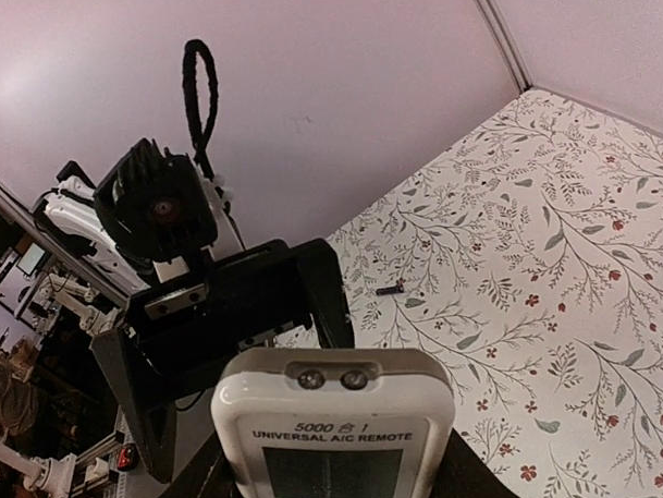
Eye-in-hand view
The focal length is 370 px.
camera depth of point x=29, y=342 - 2641mm
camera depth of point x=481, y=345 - 400mm
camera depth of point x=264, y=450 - 68mm
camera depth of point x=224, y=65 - 591mm
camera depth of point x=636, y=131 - 415mm
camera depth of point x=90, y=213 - 345mm
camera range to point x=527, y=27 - 548mm
